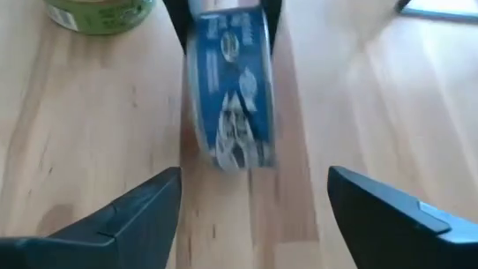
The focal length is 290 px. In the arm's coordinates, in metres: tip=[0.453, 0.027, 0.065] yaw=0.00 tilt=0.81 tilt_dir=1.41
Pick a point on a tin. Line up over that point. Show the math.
Tin: at (230, 93)
Spot straight below the gripper: (230, 209)
Offset right in the image ~ -0.012 m
Offset up in the image ~ 0.034 m
Image right, in the arm's axes = (cos(yaw), sin(yaw)) = (cos(0.00), sin(0.00)) = (1.000, 0.000)
Image up, in the arm's axes = (-sin(yaw), cos(yaw)) = (0.000, 1.000)
Move = offset right * image right + offset up * image up = -0.012 * (1.000, 0.000) + 0.034 * (0.000, 1.000) = (-0.012, 0.034) m
New position = tip + move = (0.453, 0.027) + (-0.012, 0.034) = (0.441, 0.061) m
Length of the move = sqrt((-0.012)**2 + 0.034**2) = 0.036 m
Lined up already (within 0.02 m)? 0.036 >= 0.02, so no
